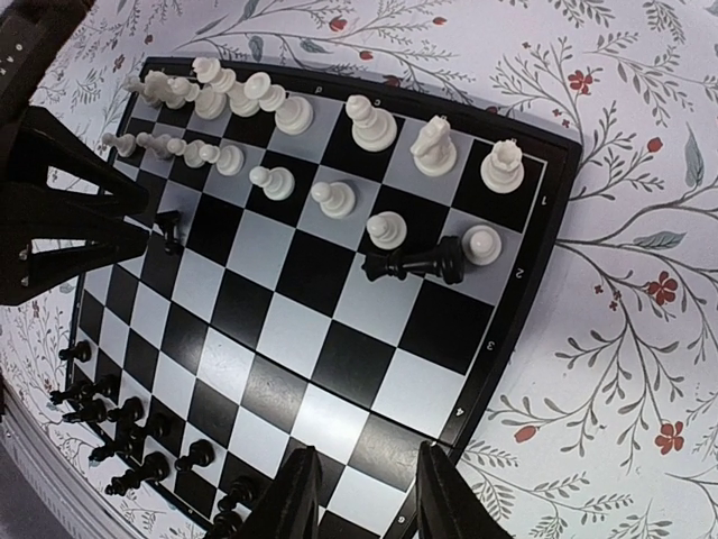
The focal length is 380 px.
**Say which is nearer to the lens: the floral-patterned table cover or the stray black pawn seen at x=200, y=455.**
The floral-patterned table cover.

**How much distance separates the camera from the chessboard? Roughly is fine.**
0.18 m.

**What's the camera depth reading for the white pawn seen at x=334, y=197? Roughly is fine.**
0.16 m.

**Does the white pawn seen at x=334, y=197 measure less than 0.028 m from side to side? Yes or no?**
Yes.

